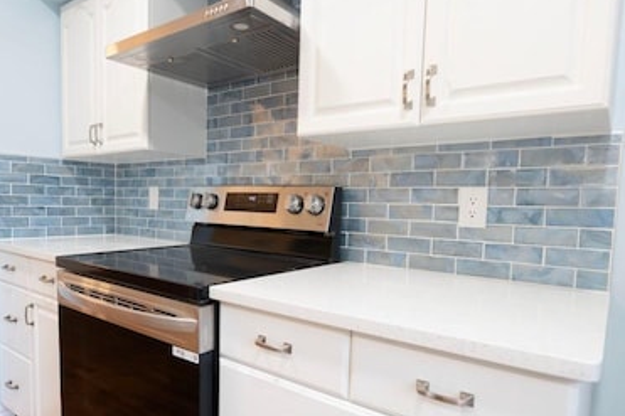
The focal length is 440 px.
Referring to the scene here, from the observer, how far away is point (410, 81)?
1.15m

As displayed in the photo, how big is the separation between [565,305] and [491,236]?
0.34 m

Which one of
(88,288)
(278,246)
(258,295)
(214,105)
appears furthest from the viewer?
(214,105)

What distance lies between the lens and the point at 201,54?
162cm

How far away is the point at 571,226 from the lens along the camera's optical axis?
118 centimetres

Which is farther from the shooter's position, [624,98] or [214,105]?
[214,105]

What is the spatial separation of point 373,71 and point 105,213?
1928 mm

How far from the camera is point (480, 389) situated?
0.74 metres

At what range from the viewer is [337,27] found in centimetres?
127

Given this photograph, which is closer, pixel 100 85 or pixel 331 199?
pixel 331 199

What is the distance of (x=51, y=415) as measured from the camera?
5.59 feet

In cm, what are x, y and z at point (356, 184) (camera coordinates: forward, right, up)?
(158, 15, 8)

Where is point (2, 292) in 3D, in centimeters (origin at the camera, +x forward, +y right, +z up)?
(200, -147, -40)

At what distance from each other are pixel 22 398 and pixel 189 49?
5.54 feet

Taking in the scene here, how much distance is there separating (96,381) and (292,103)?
1203mm

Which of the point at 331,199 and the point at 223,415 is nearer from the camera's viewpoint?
the point at 223,415

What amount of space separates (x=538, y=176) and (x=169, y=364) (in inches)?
43.8

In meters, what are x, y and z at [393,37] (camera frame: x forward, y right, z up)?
(1.18, 0.20, 0.43)

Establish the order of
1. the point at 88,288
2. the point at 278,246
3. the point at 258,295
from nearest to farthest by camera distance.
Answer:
the point at 258,295 → the point at 88,288 → the point at 278,246

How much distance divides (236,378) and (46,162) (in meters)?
1.81

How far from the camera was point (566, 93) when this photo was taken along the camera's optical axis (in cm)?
96

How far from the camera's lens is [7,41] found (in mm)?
2108

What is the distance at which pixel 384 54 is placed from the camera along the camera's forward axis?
1.19 metres
